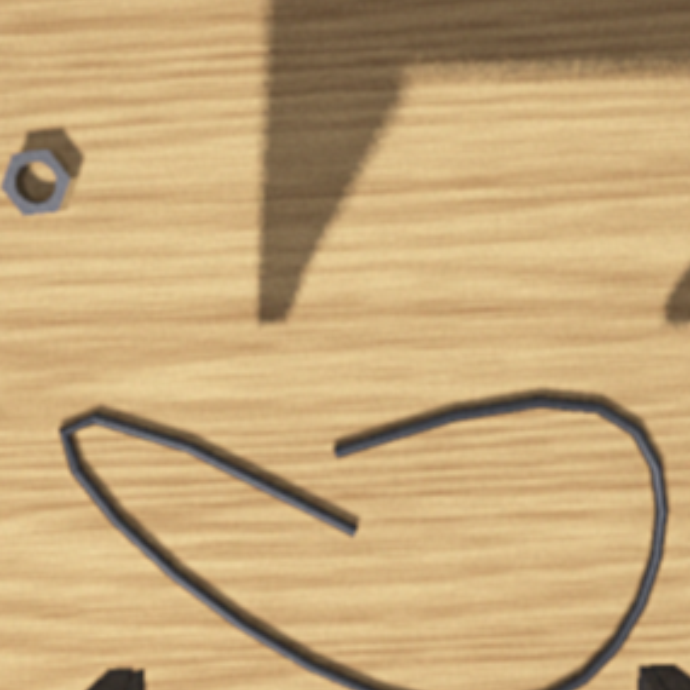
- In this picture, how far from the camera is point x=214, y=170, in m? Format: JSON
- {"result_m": 0.21}
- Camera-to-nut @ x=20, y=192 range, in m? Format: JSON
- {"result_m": 0.21}
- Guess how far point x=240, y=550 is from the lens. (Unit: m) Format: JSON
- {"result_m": 0.23}
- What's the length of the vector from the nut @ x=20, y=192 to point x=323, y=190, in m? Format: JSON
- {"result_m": 0.06}
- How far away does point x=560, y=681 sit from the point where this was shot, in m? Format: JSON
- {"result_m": 0.24}
